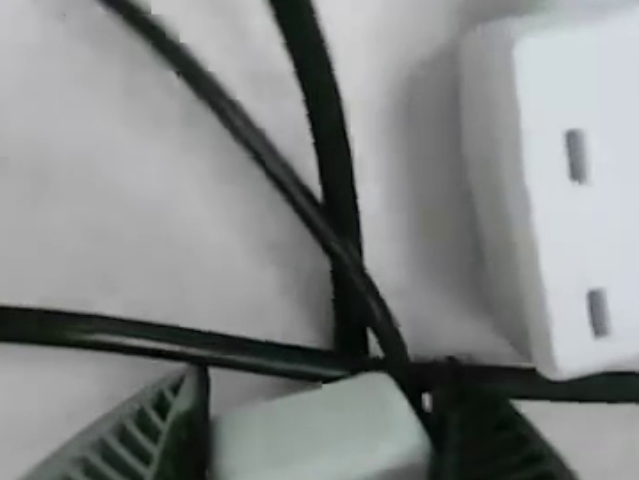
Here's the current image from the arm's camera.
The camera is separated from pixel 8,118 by 111 mm.
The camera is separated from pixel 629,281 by 105 mm.
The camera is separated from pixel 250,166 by 117 mm.
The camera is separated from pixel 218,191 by 117 mm.
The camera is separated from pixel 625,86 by 99 mm.
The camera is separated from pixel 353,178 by 114 mm.
